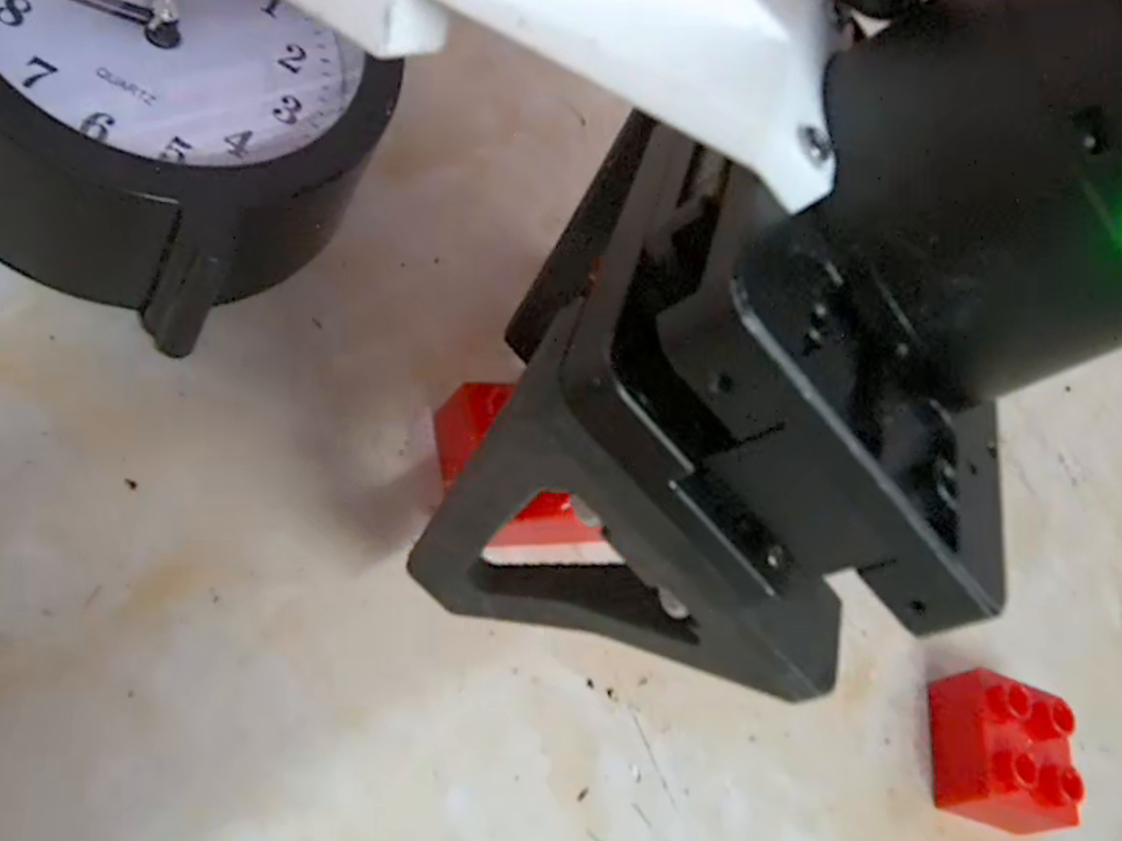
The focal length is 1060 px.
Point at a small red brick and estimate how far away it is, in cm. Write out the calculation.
Pixel: (1002, 752)
Edge pixels: (1000, 675), (1011, 833)
Size in the image = sqrt((1011 - 1000)^2 + (833 - 675)^2) = 158 px
True size ≈ 3.9 cm
Distance from the camera = focal length * true size / size in the image = 1060 * 3.9 / 158 = 26.2 cm
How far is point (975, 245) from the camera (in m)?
0.143
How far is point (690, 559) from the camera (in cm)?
15.1
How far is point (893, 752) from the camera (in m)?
0.280
